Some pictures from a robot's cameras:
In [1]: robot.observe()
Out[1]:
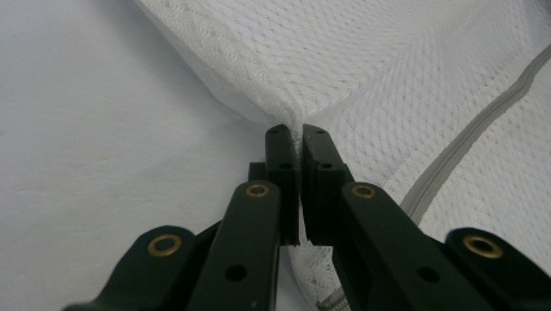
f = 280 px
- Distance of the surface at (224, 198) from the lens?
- 107mm.
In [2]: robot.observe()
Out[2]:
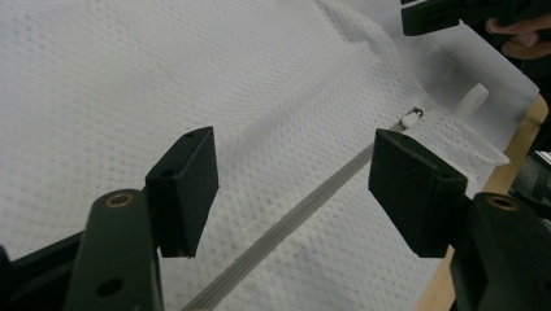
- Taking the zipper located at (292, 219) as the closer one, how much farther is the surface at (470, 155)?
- 66mm.
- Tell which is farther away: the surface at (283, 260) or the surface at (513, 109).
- The surface at (513, 109).
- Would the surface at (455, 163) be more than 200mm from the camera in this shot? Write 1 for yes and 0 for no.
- 1
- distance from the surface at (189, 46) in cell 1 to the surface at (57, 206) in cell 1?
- 69mm.
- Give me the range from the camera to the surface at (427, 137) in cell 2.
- 243mm.
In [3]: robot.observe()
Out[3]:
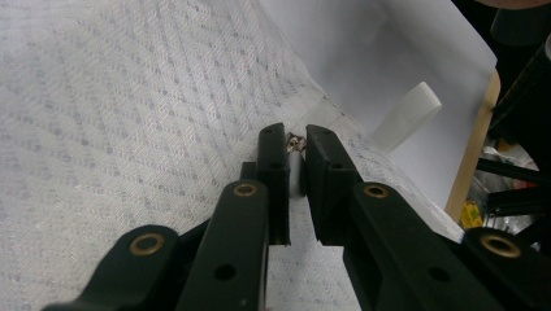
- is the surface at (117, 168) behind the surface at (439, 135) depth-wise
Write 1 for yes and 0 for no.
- 0
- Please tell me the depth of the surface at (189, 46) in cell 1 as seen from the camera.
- 103mm.
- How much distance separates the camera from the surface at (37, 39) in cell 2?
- 182mm.
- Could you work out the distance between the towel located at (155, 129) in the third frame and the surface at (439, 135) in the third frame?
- 160mm.
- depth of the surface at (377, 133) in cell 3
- 124mm.
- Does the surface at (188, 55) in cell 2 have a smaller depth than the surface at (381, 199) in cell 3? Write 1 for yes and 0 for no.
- 0
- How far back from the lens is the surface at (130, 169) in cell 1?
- 98mm.
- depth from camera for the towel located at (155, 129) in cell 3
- 98mm.
